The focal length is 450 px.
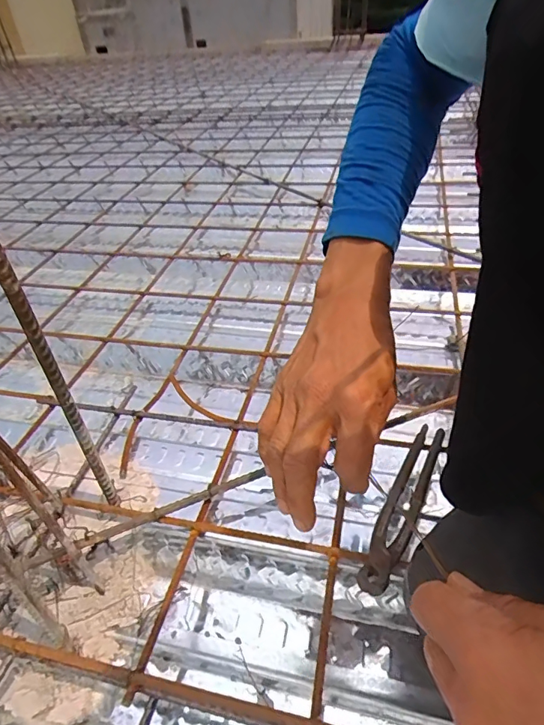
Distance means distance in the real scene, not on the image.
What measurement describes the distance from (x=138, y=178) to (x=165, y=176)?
0.077 meters

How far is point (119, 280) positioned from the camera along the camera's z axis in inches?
41.16

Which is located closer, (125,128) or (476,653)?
(476,653)

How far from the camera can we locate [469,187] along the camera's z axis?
1.102 m

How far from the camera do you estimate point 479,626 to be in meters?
0.184

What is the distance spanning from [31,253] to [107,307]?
37.9cm

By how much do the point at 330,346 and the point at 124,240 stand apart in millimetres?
917

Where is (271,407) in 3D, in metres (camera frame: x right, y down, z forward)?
(0.000, 0.032, 0.327)

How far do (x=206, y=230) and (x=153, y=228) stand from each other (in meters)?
0.132

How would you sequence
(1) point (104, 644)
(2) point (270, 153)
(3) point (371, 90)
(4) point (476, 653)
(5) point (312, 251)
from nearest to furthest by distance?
1. (4) point (476, 653)
2. (3) point (371, 90)
3. (1) point (104, 644)
4. (5) point (312, 251)
5. (2) point (270, 153)

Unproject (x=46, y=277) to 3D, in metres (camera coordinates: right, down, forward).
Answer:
(-0.548, -0.206, 1.101)

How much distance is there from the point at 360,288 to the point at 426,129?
16.3 cm

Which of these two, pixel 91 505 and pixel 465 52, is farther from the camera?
pixel 91 505

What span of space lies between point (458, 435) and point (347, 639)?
0.258 m

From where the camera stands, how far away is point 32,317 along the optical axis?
0.366 metres

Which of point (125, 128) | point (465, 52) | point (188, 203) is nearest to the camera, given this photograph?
point (465, 52)

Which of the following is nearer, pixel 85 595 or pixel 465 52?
pixel 465 52

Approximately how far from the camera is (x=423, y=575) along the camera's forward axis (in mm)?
411

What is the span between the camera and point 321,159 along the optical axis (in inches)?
54.38

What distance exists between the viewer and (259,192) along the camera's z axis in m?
1.213

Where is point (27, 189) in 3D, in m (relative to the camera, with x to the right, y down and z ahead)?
(-0.766, -0.543, 1.422)

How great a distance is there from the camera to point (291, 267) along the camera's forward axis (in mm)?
940

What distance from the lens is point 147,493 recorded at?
0.549 meters
